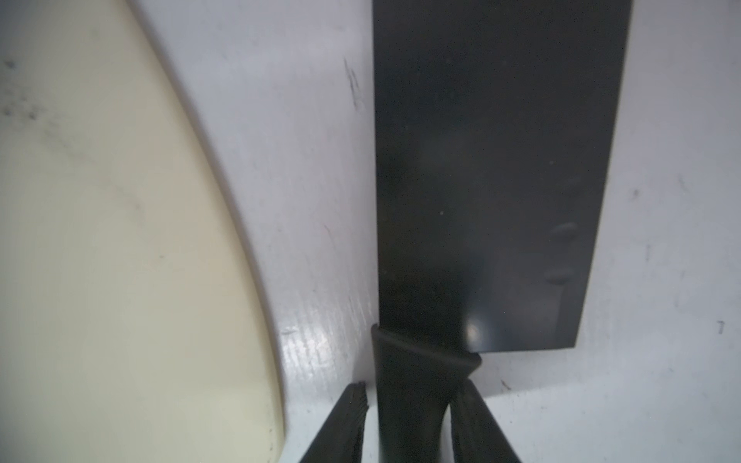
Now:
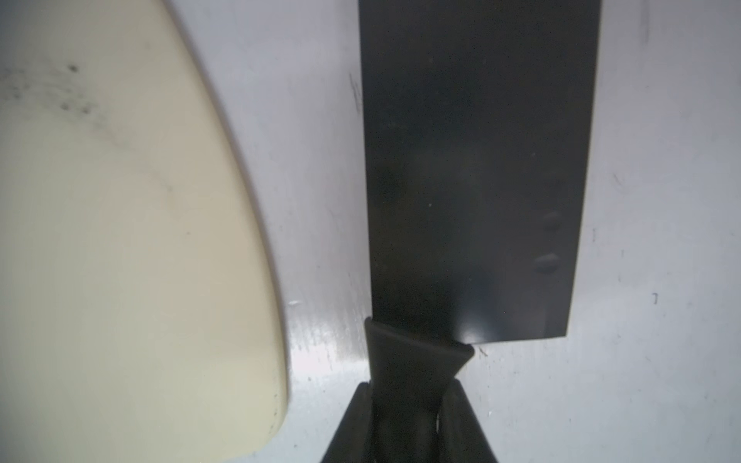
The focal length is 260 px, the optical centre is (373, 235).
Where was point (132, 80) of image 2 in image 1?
[82, 77]
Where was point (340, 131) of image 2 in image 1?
[335, 133]
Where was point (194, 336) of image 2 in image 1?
[178, 366]
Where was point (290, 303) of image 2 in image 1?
[283, 331]
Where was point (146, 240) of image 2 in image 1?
[116, 264]
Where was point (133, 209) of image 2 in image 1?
[99, 230]
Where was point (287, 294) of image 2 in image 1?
[279, 323]
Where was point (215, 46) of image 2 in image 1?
[178, 30]
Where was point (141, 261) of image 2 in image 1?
[113, 286]
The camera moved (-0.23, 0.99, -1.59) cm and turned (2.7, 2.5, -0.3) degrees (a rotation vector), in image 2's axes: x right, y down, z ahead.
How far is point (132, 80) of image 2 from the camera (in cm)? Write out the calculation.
In image 1: (82, 77)
Lens distortion: small, but non-square pixels can throw off triangulation
Depth by eye ≈ 8.2 cm
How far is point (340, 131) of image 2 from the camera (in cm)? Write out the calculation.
In image 1: (335, 133)
Lens distortion: small
With the camera's turn undone = (335, 133) rotated by (-2.7, -2.5, 0.3) degrees = (325, 146)
Shift in x = 325 - 340 = -15 px
Pixels from centre = 325 - 373 = -48 px
Depth = (focal length × move right - pixels from centre × move ahead) / shift = (260 × (-0.23) - (-48) × (-1.59)) / (-15) = (-59.8 - 76.32) / (-15) = -136.12 / (-15) = 9.1 cm
